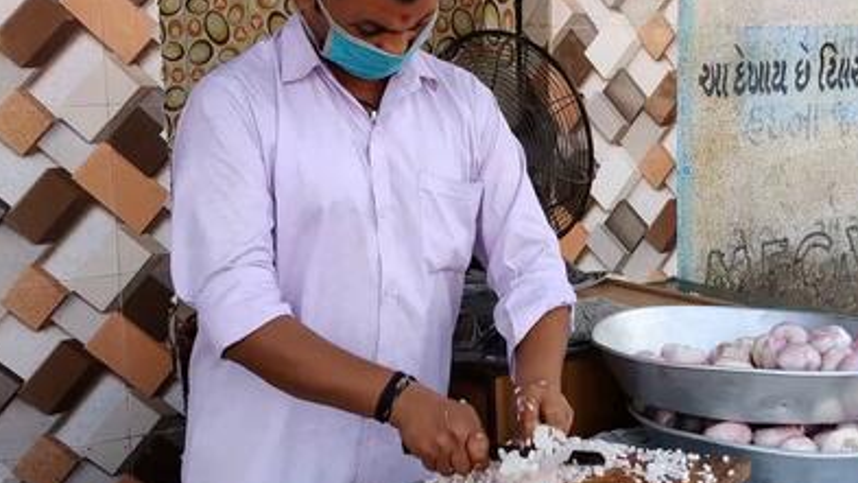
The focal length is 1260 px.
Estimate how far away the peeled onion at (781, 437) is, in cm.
198.8
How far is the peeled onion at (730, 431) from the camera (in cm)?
199.6
